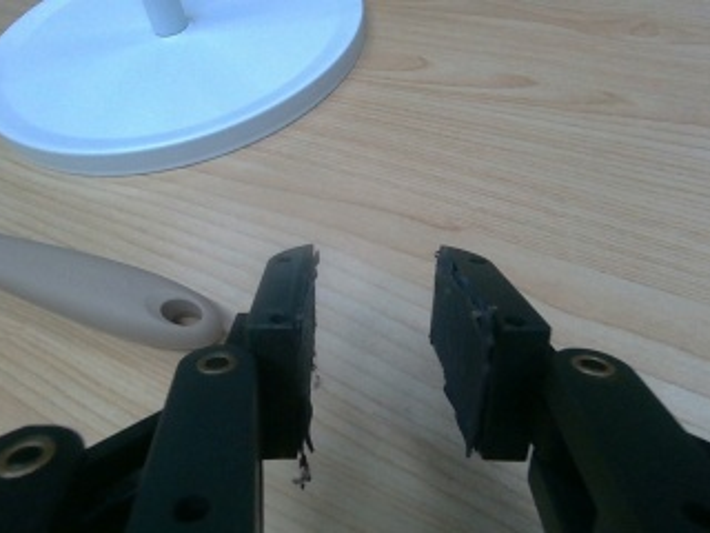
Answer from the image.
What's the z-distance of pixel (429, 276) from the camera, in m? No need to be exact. Pixel (429, 276) sits about 0.16 m away.
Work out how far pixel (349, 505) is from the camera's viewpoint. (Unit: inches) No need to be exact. Close to 5 in.
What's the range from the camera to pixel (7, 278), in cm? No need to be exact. Somewhere near 16 cm.
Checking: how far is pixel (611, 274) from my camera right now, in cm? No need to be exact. Estimated at 16 cm.
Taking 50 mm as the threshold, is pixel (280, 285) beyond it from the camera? Yes.
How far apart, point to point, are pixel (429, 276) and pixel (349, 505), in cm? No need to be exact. Estimated: 8 cm.
